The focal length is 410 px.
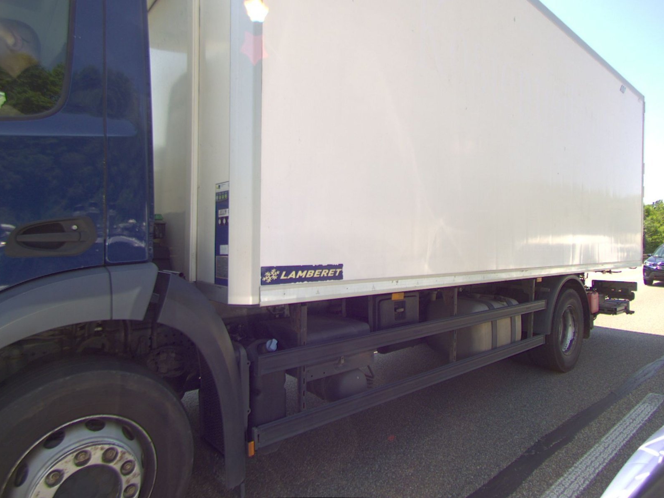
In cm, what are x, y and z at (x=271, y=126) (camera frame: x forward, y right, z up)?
(218, -32, 63)

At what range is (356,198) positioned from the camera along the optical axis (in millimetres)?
2593

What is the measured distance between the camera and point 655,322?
828 cm

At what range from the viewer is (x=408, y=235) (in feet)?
9.63

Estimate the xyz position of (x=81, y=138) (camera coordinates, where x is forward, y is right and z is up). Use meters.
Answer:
(1.70, -1.06, 0.45)

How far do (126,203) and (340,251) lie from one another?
47.9 inches

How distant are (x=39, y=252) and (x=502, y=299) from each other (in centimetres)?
492

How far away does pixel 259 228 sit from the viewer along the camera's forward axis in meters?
2.16

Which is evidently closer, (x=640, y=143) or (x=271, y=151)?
(x=271, y=151)

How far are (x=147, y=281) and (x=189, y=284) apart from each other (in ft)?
1.24

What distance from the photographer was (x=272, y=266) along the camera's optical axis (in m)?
2.17

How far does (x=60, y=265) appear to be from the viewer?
166 cm

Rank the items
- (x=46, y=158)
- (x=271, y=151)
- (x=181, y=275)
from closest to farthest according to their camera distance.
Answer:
(x=46, y=158)
(x=271, y=151)
(x=181, y=275)

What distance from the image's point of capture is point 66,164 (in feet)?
5.38

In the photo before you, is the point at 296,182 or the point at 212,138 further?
the point at 212,138

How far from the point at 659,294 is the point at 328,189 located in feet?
49.0

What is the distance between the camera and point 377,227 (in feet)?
8.96

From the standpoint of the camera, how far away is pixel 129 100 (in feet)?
5.94

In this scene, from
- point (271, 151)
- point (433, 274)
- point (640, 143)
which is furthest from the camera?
point (640, 143)

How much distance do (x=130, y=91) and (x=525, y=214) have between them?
3615mm

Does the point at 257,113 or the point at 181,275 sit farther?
the point at 181,275

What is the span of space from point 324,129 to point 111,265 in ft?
4.44

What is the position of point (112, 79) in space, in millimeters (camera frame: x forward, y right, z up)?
(1790, -971, 721)
